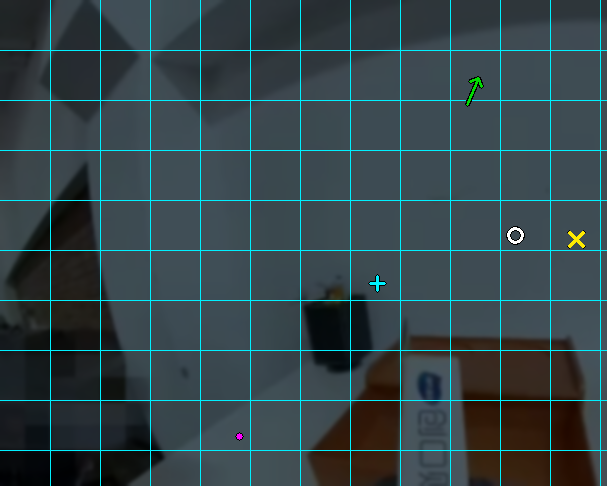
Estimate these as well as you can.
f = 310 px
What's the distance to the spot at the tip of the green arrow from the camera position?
51.9 centimetres
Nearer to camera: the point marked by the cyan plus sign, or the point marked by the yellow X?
the point marked by the yellow X
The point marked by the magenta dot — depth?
43.9 centimetres
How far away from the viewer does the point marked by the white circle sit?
47.6 centimetres
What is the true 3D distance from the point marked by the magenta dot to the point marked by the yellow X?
64.2 centimetres
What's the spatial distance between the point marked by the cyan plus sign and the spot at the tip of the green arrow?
45.5 centimetres
